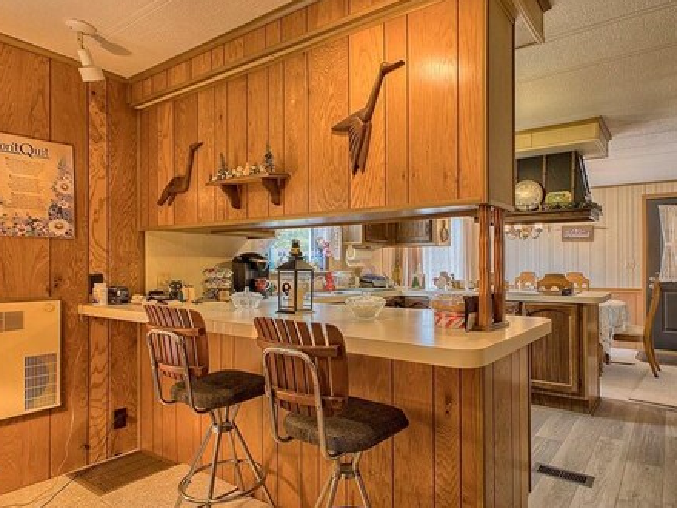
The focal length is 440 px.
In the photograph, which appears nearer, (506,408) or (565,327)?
(506,408)

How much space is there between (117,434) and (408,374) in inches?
86.7

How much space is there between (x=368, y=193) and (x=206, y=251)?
184cm

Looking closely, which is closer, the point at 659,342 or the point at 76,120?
the point at 76,120

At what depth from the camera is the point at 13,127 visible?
8.70 ft

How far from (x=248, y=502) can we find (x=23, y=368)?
4.82 ft

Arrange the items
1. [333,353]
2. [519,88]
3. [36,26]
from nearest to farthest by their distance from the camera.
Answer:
[333,353]
[36,26]
[519,88]

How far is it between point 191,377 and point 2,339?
1317 mm

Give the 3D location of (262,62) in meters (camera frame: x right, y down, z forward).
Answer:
(-0.40, -1.02, 2.44)

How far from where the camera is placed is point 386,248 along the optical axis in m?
4.39

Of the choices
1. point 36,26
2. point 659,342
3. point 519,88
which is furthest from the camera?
point 659,342

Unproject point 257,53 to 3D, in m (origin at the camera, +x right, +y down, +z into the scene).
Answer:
(-0.42, -1.06, 2.42)

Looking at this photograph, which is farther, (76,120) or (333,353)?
(76,120)

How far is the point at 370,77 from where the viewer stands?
6.61ft

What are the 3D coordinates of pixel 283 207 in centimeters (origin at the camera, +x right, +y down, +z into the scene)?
(-28, -25, 238)

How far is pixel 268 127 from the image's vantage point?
8.01 feet

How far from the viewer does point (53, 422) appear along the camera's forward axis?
106 inches

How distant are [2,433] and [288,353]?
2.09 m

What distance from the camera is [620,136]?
4180 mm

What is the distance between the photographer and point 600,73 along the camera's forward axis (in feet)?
9.19

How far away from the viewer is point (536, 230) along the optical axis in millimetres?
5705

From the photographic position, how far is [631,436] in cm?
298

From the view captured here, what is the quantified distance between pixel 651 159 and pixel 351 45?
468 cm
